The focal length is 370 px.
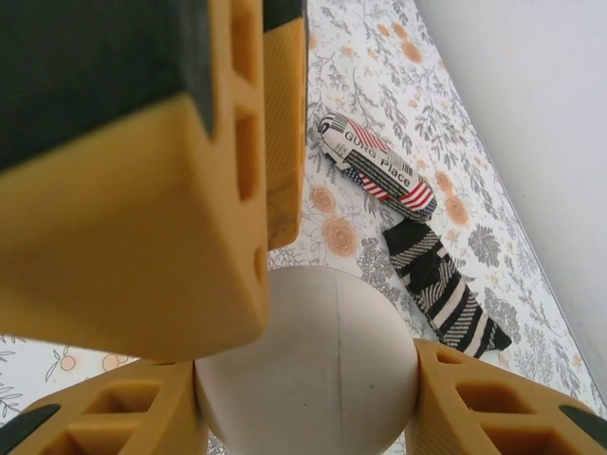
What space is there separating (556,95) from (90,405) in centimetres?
65.6

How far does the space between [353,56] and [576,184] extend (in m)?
0.36

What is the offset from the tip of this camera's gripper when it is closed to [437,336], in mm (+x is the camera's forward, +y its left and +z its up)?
(291, -137, -79)

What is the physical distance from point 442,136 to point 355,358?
20.28 inches

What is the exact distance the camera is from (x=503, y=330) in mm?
442

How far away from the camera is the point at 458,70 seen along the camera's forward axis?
2.134 ft

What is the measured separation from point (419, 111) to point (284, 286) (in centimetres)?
50.5

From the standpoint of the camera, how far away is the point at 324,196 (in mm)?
384

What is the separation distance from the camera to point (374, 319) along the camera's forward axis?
0.08 meters

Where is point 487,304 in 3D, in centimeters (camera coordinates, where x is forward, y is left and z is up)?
(44.5, -21.8, -9.3)

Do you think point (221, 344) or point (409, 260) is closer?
point (221, 344)

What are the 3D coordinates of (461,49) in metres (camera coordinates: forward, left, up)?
(0.641, -0.271, 0.306)

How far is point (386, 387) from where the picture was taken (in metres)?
0.07

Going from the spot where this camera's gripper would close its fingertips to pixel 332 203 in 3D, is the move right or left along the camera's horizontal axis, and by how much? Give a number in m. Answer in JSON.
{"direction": "right", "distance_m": 0.028}

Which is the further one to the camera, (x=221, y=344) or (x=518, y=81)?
(x=518, y=81)

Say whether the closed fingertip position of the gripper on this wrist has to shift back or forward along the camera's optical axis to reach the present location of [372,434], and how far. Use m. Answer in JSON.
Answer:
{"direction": "back", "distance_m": 0.019}

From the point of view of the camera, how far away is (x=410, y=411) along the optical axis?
0.257 ft

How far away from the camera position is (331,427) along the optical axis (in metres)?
0.07

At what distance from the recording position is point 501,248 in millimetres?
498

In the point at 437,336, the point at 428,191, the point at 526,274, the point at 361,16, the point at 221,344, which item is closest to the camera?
the point at 221,344

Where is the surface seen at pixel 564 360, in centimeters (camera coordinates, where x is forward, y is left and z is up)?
(47.8, -33.6, -17.3)

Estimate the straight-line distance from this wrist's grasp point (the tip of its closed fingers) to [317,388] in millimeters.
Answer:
21

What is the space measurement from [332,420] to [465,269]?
418 mm

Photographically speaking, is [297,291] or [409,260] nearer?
[297,291]

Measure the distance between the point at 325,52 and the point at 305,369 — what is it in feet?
1.54

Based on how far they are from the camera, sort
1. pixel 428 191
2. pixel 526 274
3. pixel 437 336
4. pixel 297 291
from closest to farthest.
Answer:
pixel 297 291
pixel 437 336
pixel 428 191
pixel 526 274

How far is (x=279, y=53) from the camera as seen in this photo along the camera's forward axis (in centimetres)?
8.5
